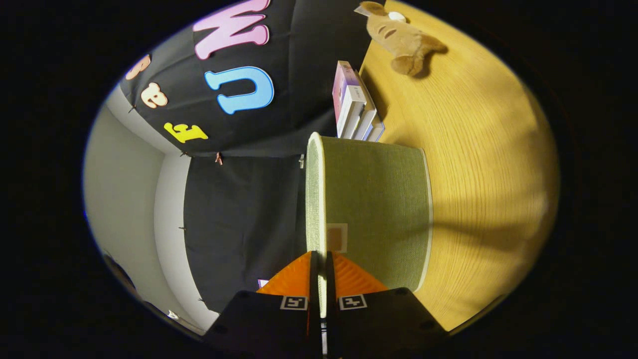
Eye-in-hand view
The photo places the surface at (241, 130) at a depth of ninety-two centimetres.
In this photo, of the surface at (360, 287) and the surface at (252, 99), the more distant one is the surface at (252, 99).
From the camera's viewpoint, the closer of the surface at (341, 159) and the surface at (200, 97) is the surface at (341, 159).
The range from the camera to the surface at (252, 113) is seventy-six centimetres.
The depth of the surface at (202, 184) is one hundred sixteen centimetres.
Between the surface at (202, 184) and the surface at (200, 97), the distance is ninety-two centimetres.
